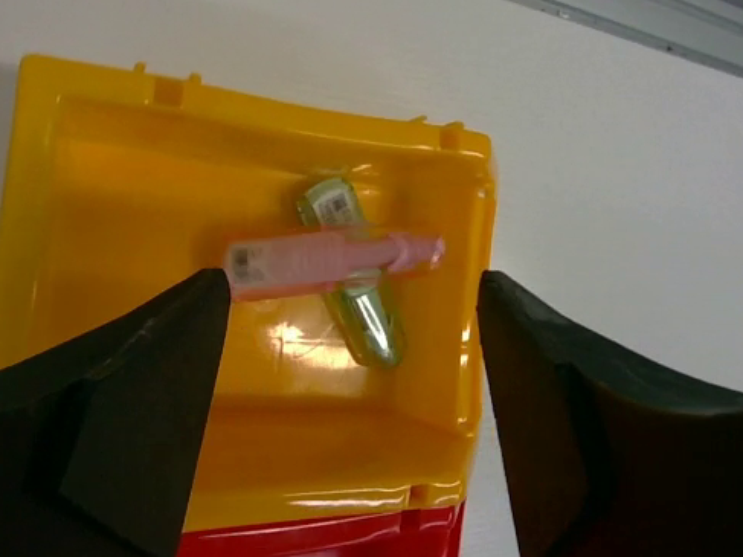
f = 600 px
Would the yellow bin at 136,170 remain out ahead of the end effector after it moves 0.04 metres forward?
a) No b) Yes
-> b)
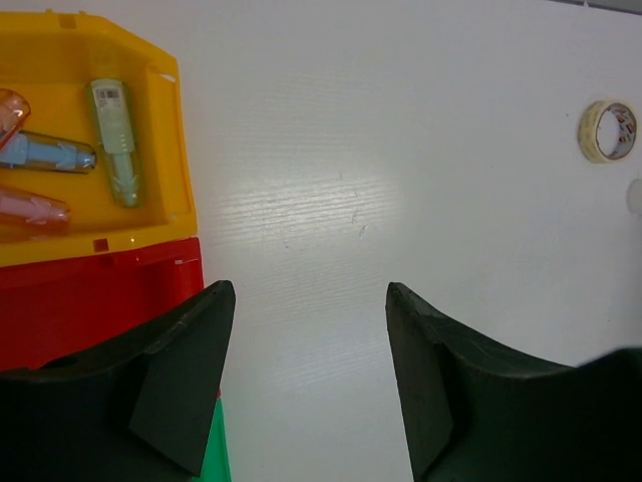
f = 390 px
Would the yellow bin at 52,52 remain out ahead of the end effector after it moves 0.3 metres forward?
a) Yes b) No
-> b)
